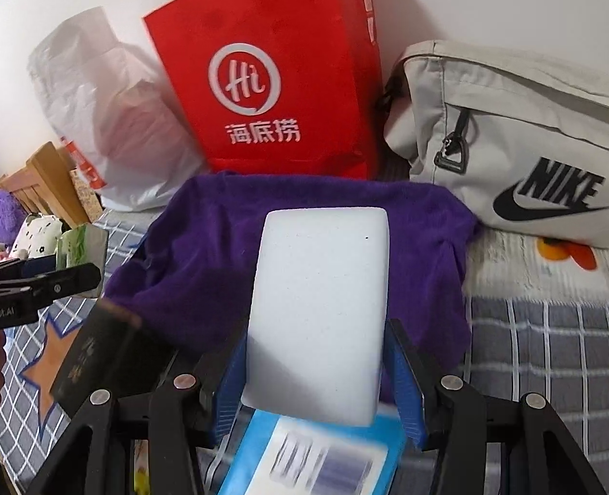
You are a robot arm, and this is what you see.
Please determine whether the spot at (142, 390) is closer to the camera than the spot at (383, 424). Return a boolean.

false

By what amount is the spot at (458, 190) deeper than the spot at (427, 65), in cm? Number only.

4.2

Report the depth value at the spot at (472, 344). [cm] Number only.

19.9

Which object, the spot at (345, 479) or the spot at (315, 84), has more distance to the camera?

spot at (315, 84)

If you measured straight from the spot at (383, 424) to the spot at (427, 65) with a ruler, what would you get, in cm? Number only.

28.0

Using depth, how far is the spot at (142, 390) from the spot at (458, 190), in cm? Number only.

35.4

